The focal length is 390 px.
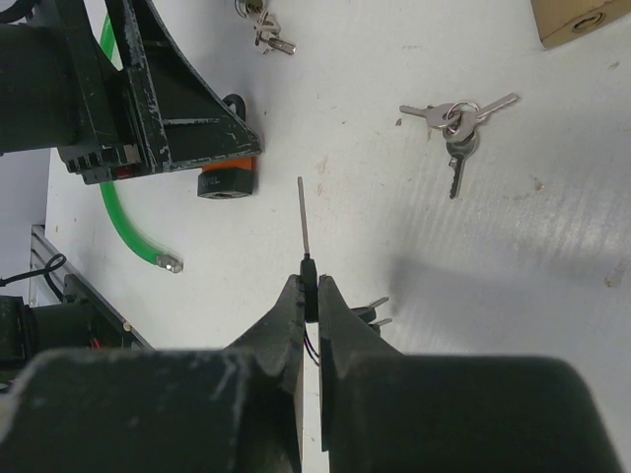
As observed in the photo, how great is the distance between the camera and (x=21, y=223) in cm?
65.5

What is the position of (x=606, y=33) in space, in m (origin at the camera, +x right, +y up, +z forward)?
(0.104, 0.074, 0.137)

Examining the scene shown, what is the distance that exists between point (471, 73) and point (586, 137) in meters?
0.055

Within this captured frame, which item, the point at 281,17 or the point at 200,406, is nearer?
the point at 200,406

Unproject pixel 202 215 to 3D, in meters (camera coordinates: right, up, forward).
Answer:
(-0.092, 0.019, 0.309)

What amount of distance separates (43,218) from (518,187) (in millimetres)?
770

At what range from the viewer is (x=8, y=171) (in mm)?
620

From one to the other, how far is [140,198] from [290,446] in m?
0.366

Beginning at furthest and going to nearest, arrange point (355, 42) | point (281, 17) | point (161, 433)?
point (281, 17), point (355, 42), point (161, 433)

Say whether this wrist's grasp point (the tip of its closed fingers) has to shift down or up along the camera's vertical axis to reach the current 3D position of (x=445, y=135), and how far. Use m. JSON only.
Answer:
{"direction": "up", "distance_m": 0.065}

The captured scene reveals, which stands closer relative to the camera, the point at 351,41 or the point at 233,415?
the point at 233,415

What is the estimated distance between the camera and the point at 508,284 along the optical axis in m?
0.160

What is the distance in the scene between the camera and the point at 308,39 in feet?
0.760

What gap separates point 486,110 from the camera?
162 millimetres

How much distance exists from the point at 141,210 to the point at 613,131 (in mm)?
373

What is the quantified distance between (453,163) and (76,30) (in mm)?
180

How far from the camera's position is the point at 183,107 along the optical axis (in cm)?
21.0

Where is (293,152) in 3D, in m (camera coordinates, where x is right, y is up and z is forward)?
(-0.015, 0.055, 0.241)

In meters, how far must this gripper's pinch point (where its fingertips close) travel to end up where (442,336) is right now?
0.073

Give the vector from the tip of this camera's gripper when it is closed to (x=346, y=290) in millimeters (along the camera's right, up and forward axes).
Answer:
(18, -11, 66)

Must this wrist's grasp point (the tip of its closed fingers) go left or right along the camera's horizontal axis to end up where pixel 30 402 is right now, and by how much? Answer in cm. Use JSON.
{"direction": "left", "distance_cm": 2.2}

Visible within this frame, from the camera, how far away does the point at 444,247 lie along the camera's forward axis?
17.8cm

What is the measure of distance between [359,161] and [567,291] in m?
0.115

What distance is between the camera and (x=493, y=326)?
16.4cm

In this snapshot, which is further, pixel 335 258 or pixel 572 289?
pixel 335 258

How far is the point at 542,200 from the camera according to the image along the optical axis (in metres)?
0.151

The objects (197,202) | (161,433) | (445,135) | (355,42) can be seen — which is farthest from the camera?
(197,202)
